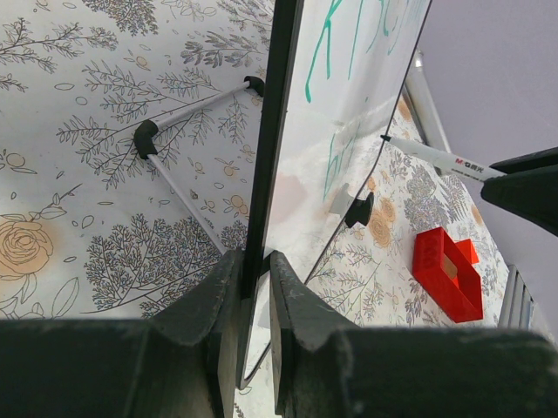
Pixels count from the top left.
Determine whether the surface at (526, 195) is located at a distance greater than 80 mm from the camera. Return a boolean. -> True
From the camera, how far is the surface at (188, 26), in mm? A rough figure will do. -> About 304 mm.
distance camera the surface at (292, 316)
Give it in mm. A rough figure will do. -> About 82 mm.
How far into the scene is the surface at (243, 264), counting from the camera, in mm? A rough figure will do. -> About 128 mm.
dist the surface at (292, 316) to the surface at (188, 26), in mm? A rough figure will do. -> About 292 mm.
Give me the direct distance from the surface at (38, 295) to the surface at (243, 264). Give it in mm. A rough figure will do. -> About 103 mm.
